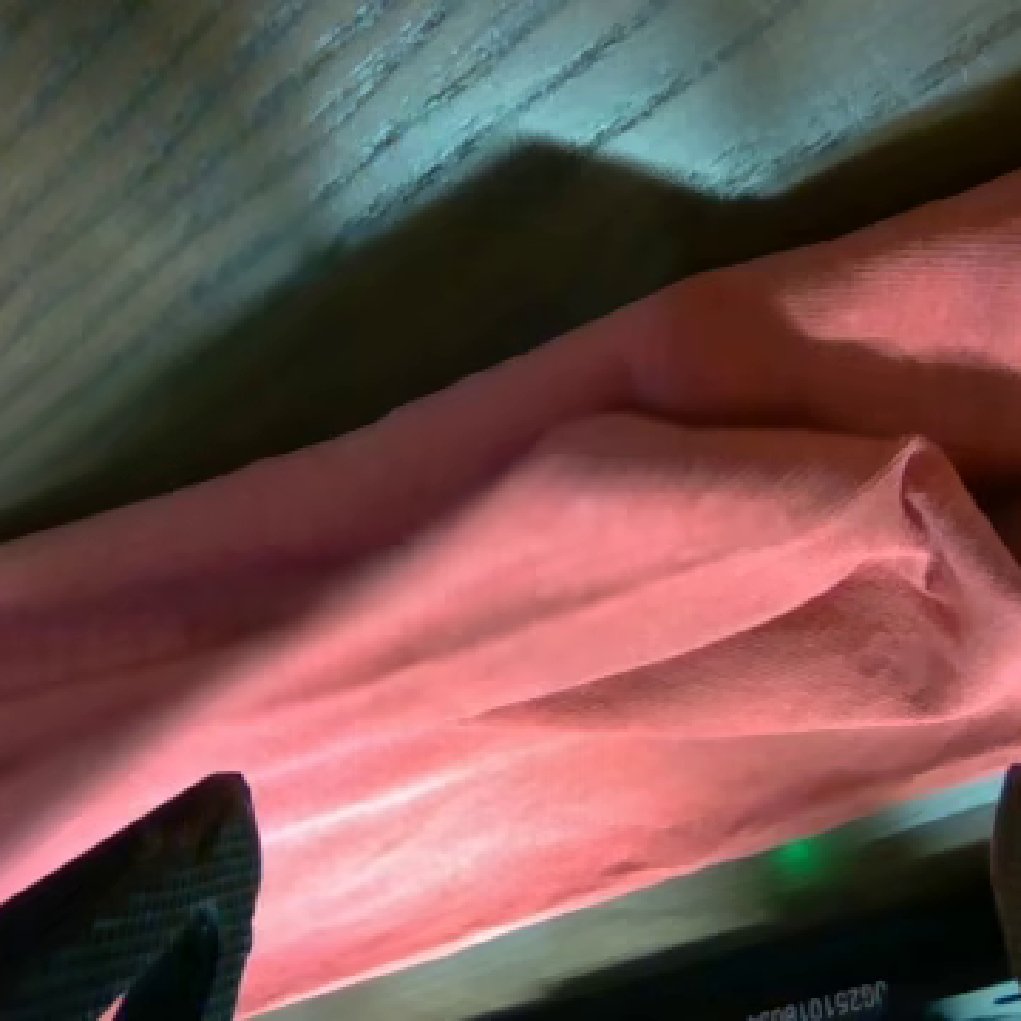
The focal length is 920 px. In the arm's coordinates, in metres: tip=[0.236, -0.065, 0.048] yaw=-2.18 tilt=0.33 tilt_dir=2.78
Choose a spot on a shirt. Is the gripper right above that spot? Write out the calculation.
Shirt: pixel (911, 537)
Going straight down, the gripper lands at: (595, 575)
Gap right in the picture ≈ 0.042 m
Gap up in the picture ≈ 0.004 m
Picture right, in the arm's axes = (cos(yaw), sin(yaw)) = (cos(-2.18), sin(-2.18)) = (-0.572, -0.820)
Picture up, in the arm's axes = (-sin(yaw), cos(yaw)) = (0.820, -0.572)
Move = gap right × picture right + gap up × picture up = 0.042 × (-0.572, -0.820) + 0.004 × (0.820, -0.572) = (-0.021, -0.037) m
New position = tip + move = (0.236, -0.065) + (-0.021, -0.037) = (0.215, -0.102) m
Length of the move = √((-0.021)² + (-0.037)²) = 0.043 m
Lined up (within 0.02 m)? 0.043 ≥ 0.02, so no
